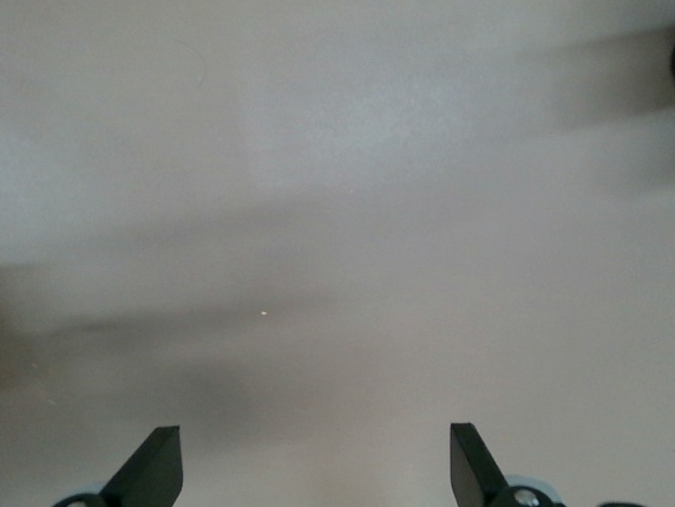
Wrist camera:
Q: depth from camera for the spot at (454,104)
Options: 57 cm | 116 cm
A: 57 cm
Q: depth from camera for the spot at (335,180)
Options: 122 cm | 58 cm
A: 58 cm
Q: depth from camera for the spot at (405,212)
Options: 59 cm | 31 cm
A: 59 cm
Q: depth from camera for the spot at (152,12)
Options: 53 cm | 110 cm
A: 53 cm
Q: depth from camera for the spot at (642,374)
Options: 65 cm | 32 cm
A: 65 cm
